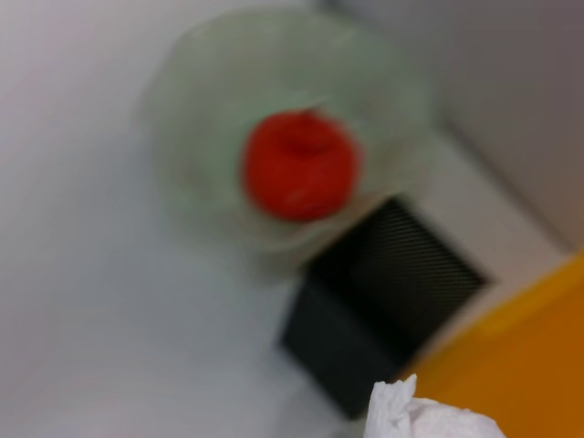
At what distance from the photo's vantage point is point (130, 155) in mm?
425

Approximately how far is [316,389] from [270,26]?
28.1 centimetres

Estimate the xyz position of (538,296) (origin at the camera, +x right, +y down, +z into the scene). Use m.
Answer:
(0.119, 0.037, 0.275)

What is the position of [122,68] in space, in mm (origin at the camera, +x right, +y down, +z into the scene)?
(-147, -127, 467)

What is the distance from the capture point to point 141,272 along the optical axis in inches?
14.85

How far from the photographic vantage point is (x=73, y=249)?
37.9 cm

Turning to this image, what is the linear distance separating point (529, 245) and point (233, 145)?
24.6 cm

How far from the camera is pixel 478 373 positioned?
370mm

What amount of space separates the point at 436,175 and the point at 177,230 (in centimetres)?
21.4

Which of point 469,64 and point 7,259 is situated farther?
point 469,64

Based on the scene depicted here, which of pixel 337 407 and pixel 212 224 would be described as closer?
pixel 337 407

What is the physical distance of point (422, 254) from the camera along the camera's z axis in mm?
306

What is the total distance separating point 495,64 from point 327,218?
172 millimetres

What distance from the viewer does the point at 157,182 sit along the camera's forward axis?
416mm

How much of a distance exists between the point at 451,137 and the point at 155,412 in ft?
1.06

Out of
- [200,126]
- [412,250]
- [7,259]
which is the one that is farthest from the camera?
[200,126]

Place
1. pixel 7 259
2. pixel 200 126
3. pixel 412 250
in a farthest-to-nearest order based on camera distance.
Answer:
1. pixel 200 126
2. pixel 7 259
3. pixel 412 250

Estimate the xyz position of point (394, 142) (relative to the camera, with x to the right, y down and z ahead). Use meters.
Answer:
(0.075, -0.061, 0.431)

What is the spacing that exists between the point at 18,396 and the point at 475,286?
0.879ft

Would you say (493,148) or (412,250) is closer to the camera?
(412,250)

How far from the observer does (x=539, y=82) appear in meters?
0.40

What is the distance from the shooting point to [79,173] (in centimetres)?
41.0

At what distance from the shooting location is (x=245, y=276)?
1.269ft
